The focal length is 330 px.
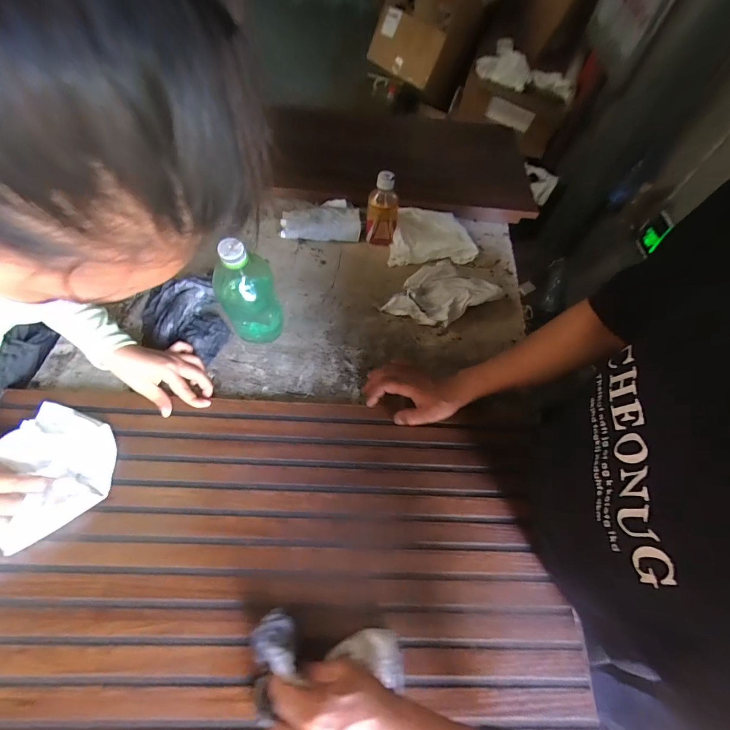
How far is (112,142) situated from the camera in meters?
0.137

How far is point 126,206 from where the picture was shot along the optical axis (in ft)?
0.514

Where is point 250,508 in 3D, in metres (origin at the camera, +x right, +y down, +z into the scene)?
(-0.146, 0.183, 0.422)

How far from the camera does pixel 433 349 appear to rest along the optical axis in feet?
1.911

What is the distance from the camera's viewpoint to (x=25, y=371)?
1.627ft

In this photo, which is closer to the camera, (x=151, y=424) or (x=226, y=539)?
(x=226, y=539)

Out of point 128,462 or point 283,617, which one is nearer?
point 283,617

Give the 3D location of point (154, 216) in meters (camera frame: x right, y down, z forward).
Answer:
(-0.108, -0.076, 0.170)

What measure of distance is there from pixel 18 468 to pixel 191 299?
31.0 cm

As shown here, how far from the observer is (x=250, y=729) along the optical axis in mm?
324

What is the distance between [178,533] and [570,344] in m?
0.536

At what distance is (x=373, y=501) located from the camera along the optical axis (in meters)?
0.436

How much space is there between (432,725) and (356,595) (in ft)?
0.433

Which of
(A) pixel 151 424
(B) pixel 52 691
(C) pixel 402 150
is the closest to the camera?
(B) pixel 52 691

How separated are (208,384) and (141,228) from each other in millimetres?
359

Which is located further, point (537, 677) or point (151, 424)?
point (151, 424)

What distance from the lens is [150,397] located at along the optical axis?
18.52 inches

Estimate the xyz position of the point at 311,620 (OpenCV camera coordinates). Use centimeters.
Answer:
(-6.1, 29.0, 37.5)

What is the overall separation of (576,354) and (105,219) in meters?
0.468

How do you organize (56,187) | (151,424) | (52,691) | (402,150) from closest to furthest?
(56,187), (52,691), (151,424), (402,150)

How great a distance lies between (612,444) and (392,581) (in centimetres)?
28.9

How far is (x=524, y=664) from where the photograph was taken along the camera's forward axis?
14.50 inches

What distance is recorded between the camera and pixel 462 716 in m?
0.345
